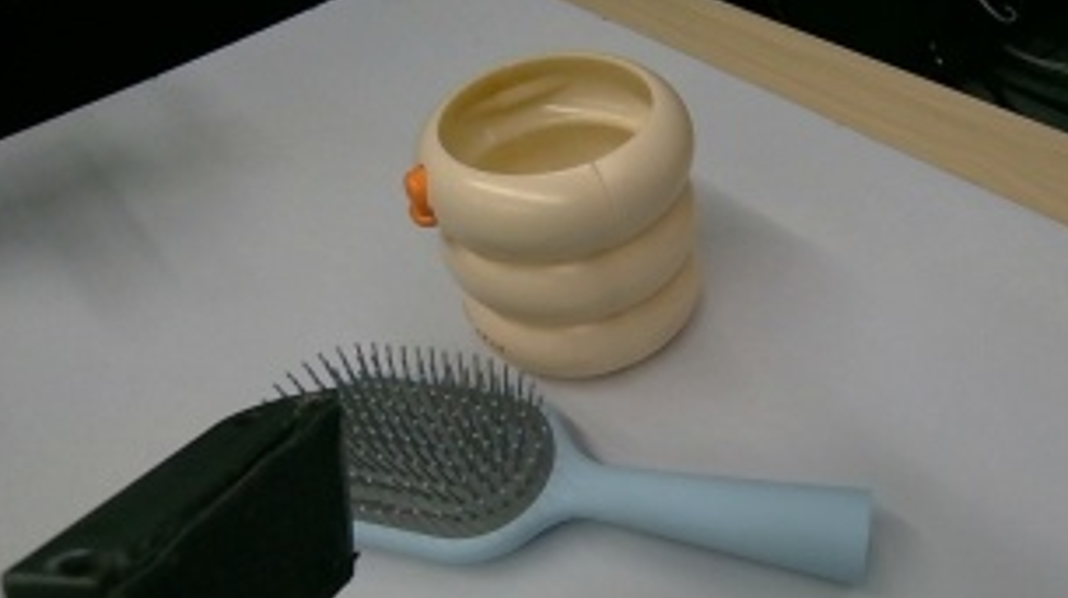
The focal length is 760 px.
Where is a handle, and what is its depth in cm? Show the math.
Pixel: (796, 526)
Opposite edges: (565, 505), (865, 536)
Size in the image = sqrt((865 - 565)**2 + (536 - 505)**2) = 302 px
Physical size ~ 10.0 cm
Distance = focal length * physical size / size in the image = 760 * 10.0 / 302 = 25.2 cm
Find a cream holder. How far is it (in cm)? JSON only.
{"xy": [548, 180], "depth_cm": 24.6}
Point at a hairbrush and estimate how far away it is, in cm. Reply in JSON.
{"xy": [470, 470], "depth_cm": 26.7}
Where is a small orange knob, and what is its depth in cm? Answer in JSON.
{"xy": [414, 180], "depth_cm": 26.3}
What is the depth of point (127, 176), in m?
0.45
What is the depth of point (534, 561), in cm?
27.0
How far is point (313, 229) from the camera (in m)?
0.40
